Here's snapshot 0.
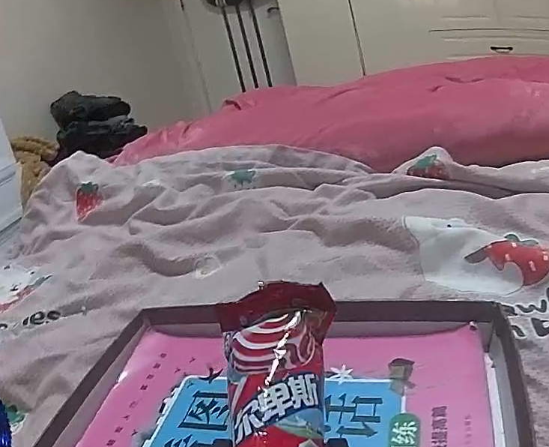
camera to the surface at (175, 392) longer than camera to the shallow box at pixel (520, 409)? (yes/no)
Yes.
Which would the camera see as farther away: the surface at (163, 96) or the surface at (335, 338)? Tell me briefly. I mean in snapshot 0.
That would be the surface at (163, 96).
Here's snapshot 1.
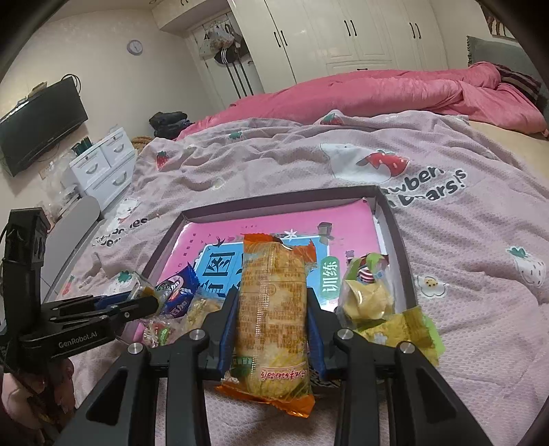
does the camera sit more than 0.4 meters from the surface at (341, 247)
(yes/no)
No.
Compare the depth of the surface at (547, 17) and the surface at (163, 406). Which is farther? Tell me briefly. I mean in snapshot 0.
Looks like the surface at (547, 17).
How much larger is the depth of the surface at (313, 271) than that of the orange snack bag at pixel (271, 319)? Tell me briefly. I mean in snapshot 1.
0.113 meters.
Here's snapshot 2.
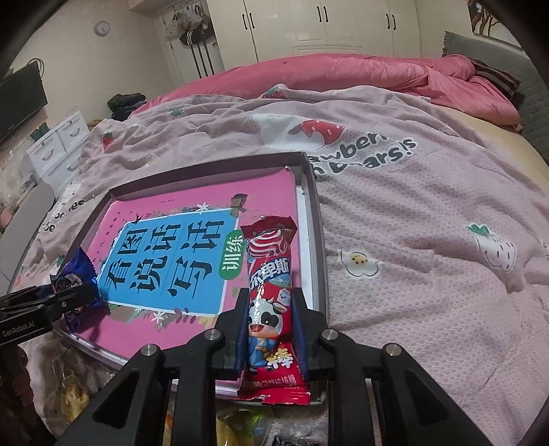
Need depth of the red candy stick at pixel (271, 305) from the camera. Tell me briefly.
Close to 0.101 meters.
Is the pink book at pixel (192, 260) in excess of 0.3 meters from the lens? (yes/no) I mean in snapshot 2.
No.
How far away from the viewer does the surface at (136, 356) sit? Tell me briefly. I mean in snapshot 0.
The surface at (136, 356) sits about 0.368 meters away.
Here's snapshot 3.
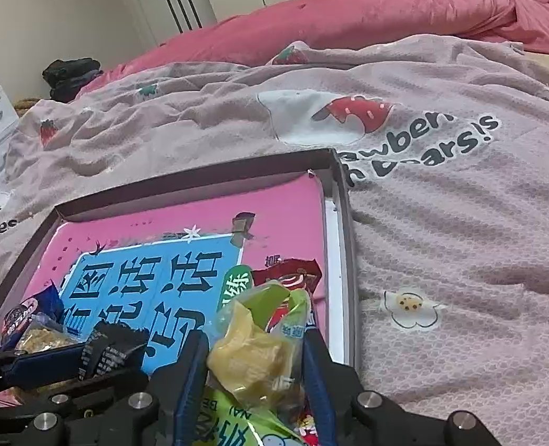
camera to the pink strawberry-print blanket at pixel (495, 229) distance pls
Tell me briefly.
Estimated at 0.164 meters.
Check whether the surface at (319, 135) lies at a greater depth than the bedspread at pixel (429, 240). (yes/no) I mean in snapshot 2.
Yes.
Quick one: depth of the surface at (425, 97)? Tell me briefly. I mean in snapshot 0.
About 0.773 meters.
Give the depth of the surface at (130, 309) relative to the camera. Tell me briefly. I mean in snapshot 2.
Close to 0.152 meters.
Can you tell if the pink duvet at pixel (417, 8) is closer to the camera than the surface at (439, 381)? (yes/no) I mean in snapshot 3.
No.
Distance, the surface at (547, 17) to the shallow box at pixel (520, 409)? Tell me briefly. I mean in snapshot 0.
That's roughly 2.634 meters.
